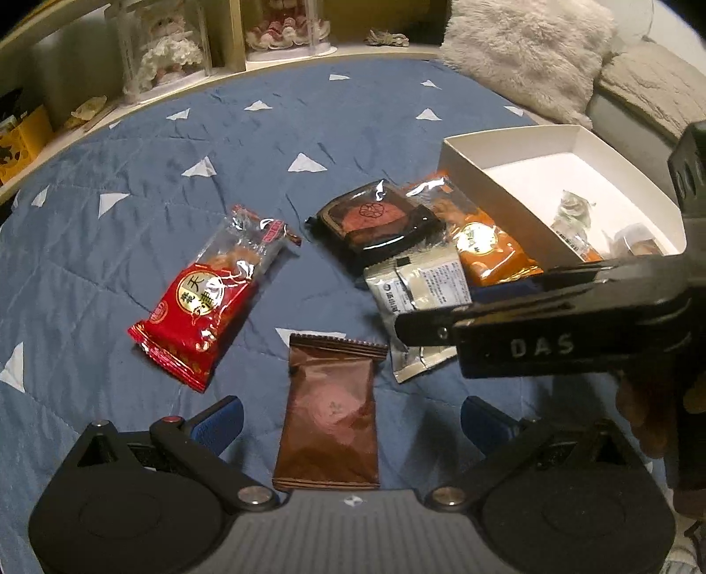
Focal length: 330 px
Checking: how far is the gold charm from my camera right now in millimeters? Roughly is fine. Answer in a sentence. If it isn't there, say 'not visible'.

not visible

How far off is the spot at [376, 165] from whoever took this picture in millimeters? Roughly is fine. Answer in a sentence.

I'd say 303 mm.

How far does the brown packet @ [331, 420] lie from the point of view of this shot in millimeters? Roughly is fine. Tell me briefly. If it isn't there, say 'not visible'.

About 164 mm.

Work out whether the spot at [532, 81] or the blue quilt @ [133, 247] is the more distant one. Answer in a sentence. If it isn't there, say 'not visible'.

I think the spot at [532, 81].

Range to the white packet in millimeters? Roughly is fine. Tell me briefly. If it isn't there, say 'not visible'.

194 mm.

